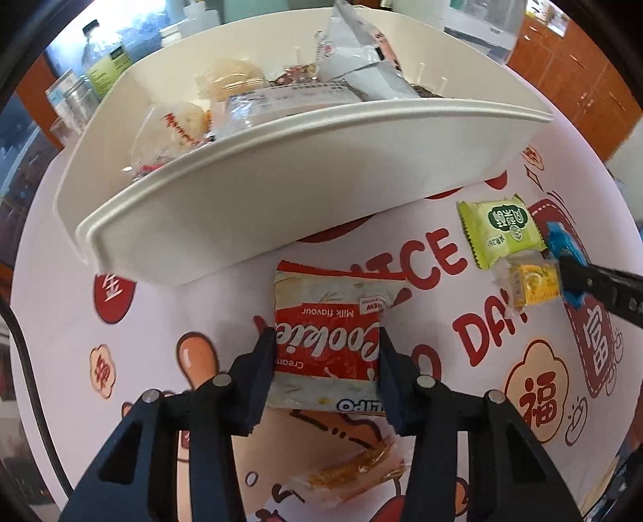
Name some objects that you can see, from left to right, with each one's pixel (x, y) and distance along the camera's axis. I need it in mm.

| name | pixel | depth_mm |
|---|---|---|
| clear plastic snack packet | [168, 133] | 141 |
| clear plastic snack packet | [248, 110] | 113 |
| white plastic bin | [262, 188] | 86 |
| green snack packet | [494, 231] | 129 |

